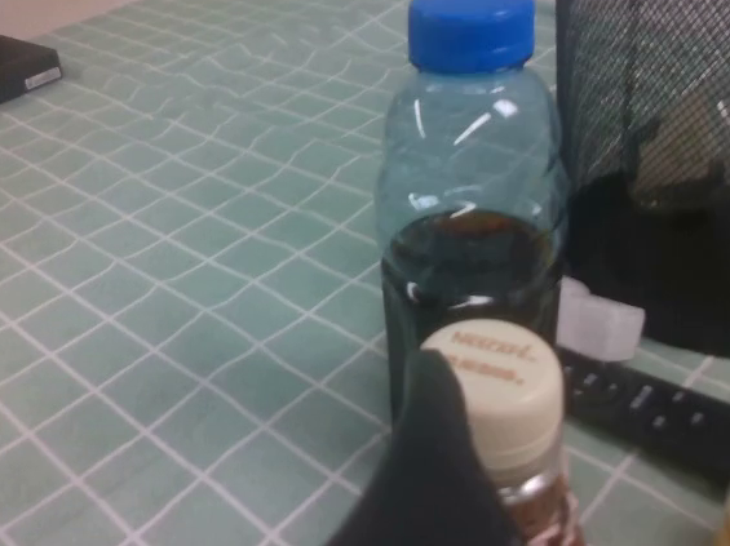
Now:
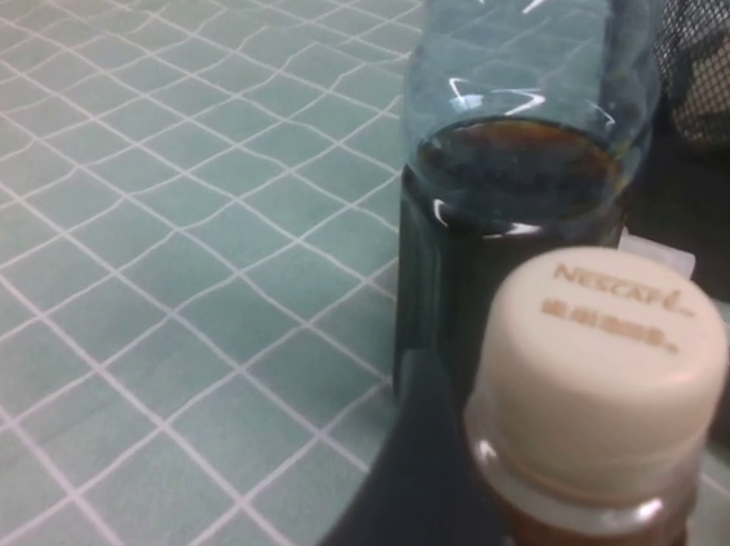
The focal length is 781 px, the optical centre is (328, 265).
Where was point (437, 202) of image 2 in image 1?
[410, 283]
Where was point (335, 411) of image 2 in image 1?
[345, 456]
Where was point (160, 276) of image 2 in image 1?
[193, 351]
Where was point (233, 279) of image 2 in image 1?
[254, 350]
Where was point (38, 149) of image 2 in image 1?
[81, 247]
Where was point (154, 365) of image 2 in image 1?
[192, 427]
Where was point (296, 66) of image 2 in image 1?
[300, 160]
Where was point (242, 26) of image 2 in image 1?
[251, 127]
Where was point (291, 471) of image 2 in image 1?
[311, 508]
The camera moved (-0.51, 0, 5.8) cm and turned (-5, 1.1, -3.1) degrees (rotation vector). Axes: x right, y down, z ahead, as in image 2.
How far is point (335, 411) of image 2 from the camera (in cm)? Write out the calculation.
Same point in image 1: (345, 456)
Lens distortion: small
Without the rotation = (345, 456) rotated by (5, -1.1, 3.1) degrees = (321, 385)
Shift in y = 385 - 411 = -26 px
Pixels from centre = 385 - 265 = 120 px
Depth = (focal length · move down - pixels from centre · move ahead) / shift = (781 · 0 - 120 · 5.8) / (-26) = (0 - 696) / (-26) = -696 / (-26) = 26.8 cm
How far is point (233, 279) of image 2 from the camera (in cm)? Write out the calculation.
Same point in image 1: (254, 350)
Lens distortion: small
Without the rotation = (254, 350) rotated by (5, -1.1, 3.1) degrees = (237, 277)
Shift in x = 237 - 233 = 4 px, too small to triangulate
Depth by eye ≈ 32.8 cm
